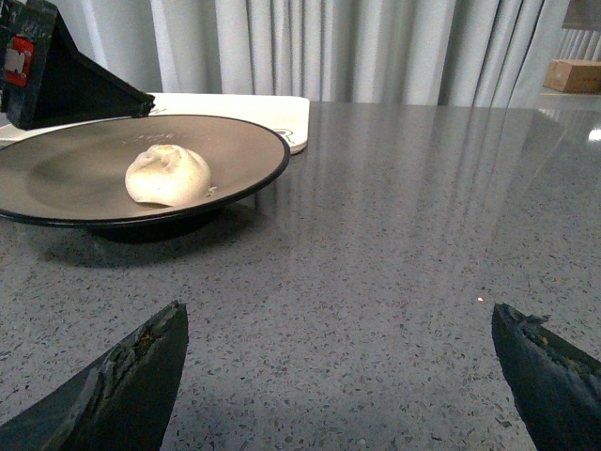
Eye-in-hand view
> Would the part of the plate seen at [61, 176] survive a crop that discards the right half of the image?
yes
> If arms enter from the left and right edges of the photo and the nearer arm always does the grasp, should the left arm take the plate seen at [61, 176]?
yes
